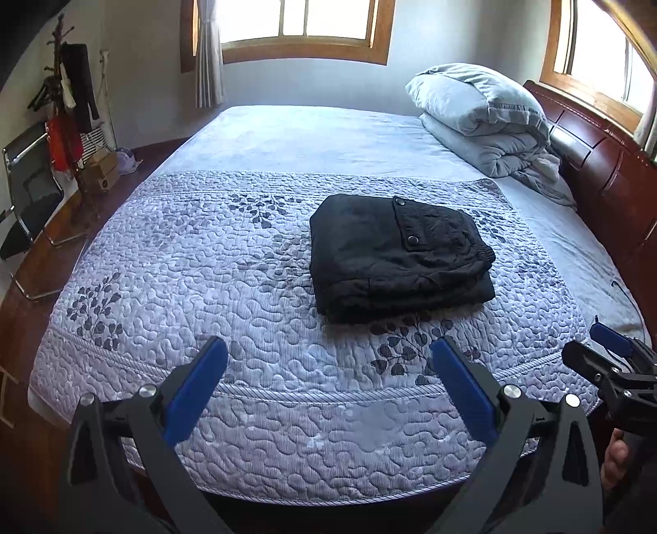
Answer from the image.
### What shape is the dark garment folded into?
It is folded into a roughly rectangular shape.

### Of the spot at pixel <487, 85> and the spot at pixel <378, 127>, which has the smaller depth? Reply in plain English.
The spot at pixel <487, 85> is the nearer one.

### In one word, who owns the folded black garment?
Unknown

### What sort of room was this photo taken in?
It was taken in a bedroom.

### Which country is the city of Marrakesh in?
Morocco

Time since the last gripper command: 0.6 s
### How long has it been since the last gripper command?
It has been 0.6 s since the last gripper command.

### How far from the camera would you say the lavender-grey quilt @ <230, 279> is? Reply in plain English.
Roughly 425 mm.

